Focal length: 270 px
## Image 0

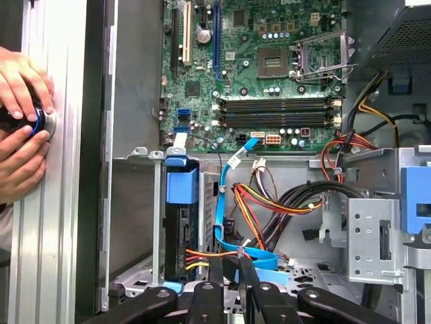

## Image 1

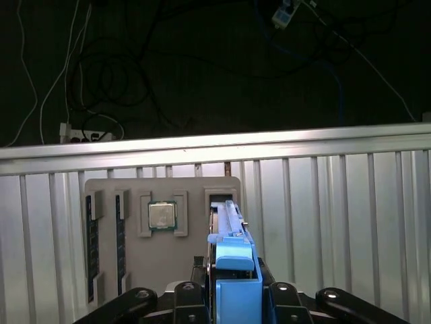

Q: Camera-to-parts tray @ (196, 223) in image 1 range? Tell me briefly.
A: 0.357 meters from the camera.
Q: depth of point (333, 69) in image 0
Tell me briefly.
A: The depth is 0.322 meters.
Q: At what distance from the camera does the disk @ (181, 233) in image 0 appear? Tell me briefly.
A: It's about 0.229 meters away.
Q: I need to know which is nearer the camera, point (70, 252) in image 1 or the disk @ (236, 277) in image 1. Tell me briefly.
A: That would be the disk @ (236, 277) in image 1.
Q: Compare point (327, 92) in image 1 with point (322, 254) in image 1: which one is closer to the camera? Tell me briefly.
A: I'd say point (322, 254) in image 1.
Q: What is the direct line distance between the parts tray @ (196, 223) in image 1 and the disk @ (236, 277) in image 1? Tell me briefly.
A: Roughly 0.232 meters.
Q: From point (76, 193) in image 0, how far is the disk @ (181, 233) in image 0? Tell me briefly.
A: Estimated: 0.276 meters.
